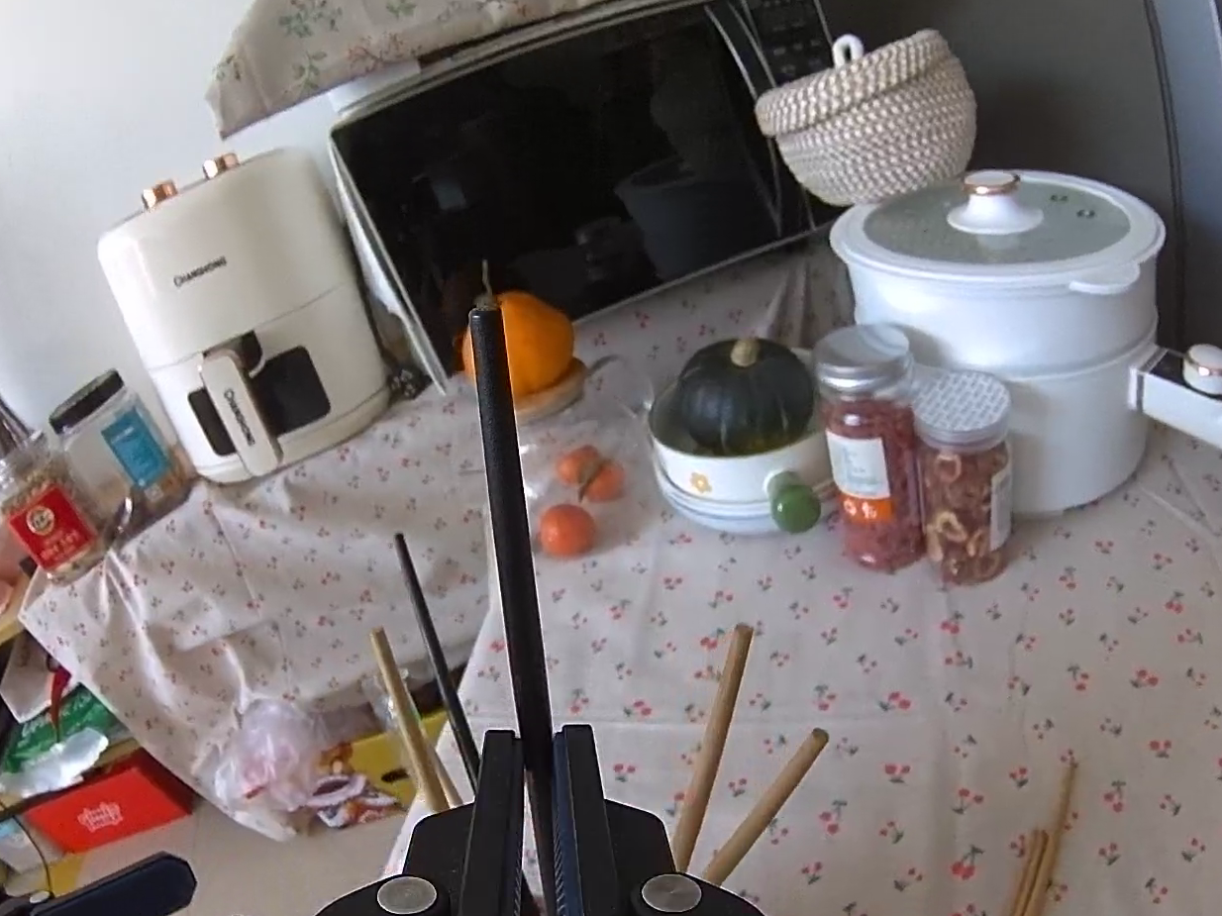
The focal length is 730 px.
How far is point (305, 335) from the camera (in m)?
0.65
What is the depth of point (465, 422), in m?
0.70
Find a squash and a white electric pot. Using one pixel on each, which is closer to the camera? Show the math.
Squash: at (538, 337), depth: about 49.9 cm
White electric pot: at (1022, 278), depth: about 31.2 cm
Comparison: 31.2 < 49.9
Closer to the camera: white electric pot
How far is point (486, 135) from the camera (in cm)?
52.9
